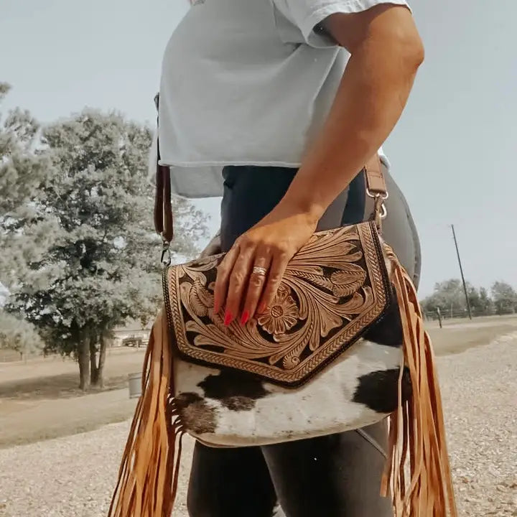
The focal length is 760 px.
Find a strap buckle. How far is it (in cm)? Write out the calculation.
Position in the image: (378, 207)
Edge pixels: (376, 192), (380, 230)
Size in the image = √((380 - 376)² + (230 - 192)²) = 38 px
Actual size ≈ 5.1 cm
Distance from the camera = focal length · actual size / size in the image = 760 · 5.1 / 38 = 102.0 cm
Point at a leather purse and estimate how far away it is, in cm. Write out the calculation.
Position in the image: (290, 366)
Edge pixels: (143, 386), (431, 346)
Size in the image = √((431 - 143)² + (386 - 346)²) = 291 px
Actual size ≈ 34.0 cm
Distance from the camera = focal length · actual size / size in the image = 760 · 34.0 / 291 = 88.8 cm
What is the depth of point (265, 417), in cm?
87.5
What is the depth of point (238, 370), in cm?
90.3
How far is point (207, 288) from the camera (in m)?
0.95
